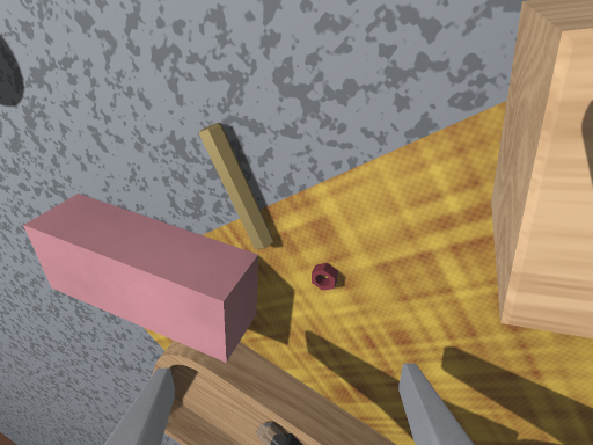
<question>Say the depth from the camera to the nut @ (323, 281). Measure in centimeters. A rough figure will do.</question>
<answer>15 centimeters</answer>
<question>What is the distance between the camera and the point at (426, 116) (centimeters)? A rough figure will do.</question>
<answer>10 centimeters</answer>
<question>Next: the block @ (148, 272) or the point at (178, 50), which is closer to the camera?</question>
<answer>the point at (178, 50)</answer>
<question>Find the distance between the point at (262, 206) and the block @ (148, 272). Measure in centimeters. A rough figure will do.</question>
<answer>5 centimeters</answer>
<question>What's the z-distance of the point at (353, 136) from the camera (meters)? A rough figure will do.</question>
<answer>0.12 meters</answer>
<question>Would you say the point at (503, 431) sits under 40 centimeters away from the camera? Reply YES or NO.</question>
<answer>YES</answer>
